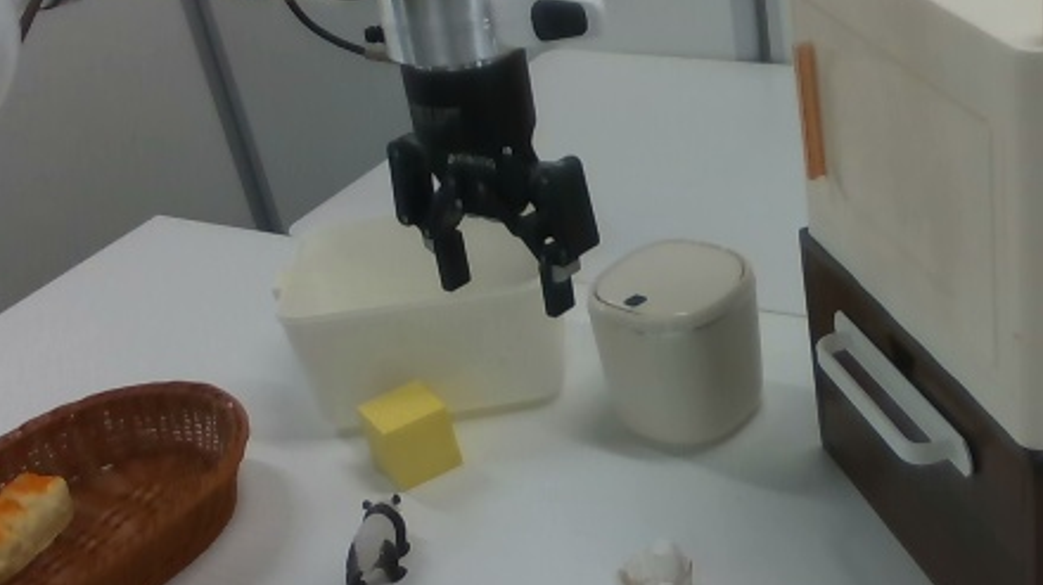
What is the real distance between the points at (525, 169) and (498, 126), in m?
0.03
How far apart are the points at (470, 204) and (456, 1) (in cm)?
14.2
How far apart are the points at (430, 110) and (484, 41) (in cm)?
5.6
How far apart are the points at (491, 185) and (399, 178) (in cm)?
8.6
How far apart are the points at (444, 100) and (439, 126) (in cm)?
1.8
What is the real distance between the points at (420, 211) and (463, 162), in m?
0.07
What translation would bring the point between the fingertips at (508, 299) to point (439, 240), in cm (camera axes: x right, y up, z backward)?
-4.5, 3.9, -0.2
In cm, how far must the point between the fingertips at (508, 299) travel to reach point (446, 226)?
6.3
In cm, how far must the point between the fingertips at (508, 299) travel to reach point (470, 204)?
7.1
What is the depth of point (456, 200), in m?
0.91
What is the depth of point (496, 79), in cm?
83.7
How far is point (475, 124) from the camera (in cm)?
84.3
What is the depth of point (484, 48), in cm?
81.9
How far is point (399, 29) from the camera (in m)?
0.82
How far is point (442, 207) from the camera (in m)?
0.91
